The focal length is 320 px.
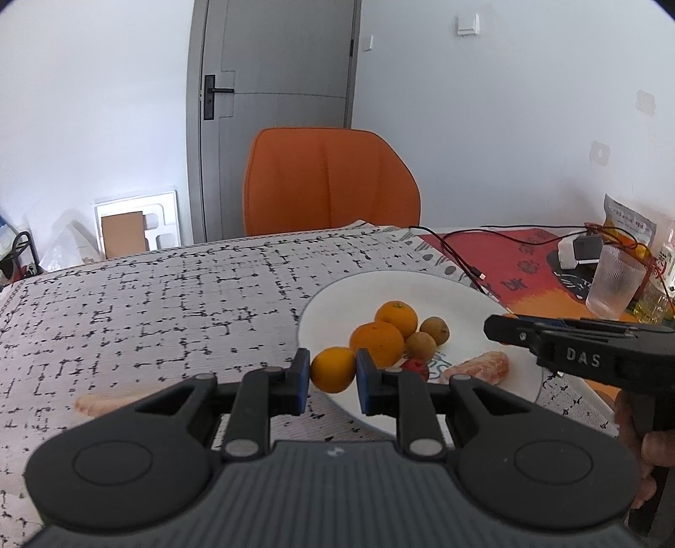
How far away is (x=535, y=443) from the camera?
5.3 cm

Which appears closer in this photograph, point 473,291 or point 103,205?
point 473,291

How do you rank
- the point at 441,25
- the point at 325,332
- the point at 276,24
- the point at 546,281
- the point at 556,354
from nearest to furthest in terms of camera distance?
1. the point at 556,354
2. the point at 325,332
3. the point at 546,281
4. the point at 441,25
5. the point at 276,24

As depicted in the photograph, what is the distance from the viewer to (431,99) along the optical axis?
1.00m

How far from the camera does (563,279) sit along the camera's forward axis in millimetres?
448

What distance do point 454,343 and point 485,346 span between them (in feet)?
0.10

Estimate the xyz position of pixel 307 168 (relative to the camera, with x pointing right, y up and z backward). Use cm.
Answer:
(-6.5, 26.4, -70.0)

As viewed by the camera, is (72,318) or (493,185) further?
(493,185)

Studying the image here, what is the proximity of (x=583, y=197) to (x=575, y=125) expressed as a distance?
0.19 meters

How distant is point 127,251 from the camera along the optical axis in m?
1.33

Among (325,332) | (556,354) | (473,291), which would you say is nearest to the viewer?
(556,354)

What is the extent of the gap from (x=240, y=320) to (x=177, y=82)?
4.735 feet

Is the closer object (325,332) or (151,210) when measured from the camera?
(325,332)

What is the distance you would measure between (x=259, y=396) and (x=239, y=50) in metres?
1.63

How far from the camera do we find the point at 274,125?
1.43 meters

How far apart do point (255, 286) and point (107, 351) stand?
0.18 m

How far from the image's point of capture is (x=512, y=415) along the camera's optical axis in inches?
2.54

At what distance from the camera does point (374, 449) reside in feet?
0.19

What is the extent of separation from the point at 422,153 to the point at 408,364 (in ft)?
3.63

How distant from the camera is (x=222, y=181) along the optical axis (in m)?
1.46

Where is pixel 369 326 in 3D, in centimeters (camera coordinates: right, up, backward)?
(2.6, -3.4, -24.0)

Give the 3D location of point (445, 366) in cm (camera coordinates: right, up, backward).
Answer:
(9.5, -7.3, -25.1)

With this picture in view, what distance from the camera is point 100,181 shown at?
1.18 metres
